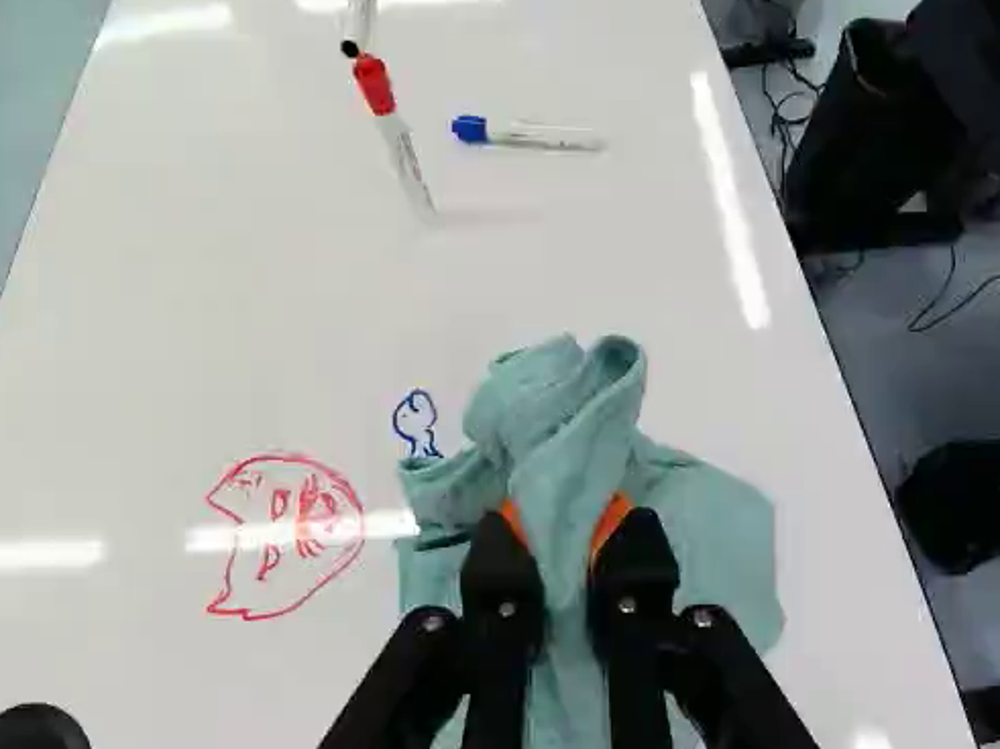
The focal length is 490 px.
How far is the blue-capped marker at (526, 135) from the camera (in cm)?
40.1
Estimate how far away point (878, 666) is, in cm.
26.3
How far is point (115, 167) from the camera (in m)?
0.40
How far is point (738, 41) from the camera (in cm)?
159.5
